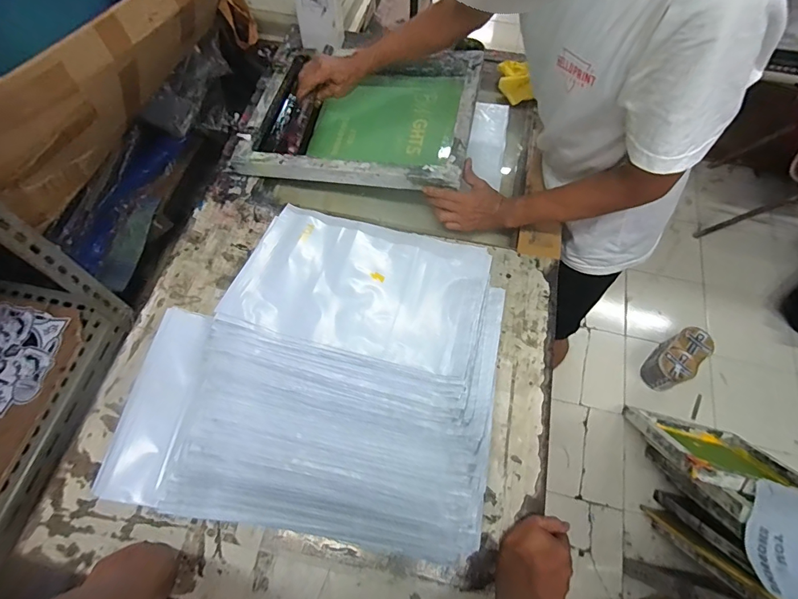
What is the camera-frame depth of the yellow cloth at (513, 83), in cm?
95.8
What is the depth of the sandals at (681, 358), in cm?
146.3
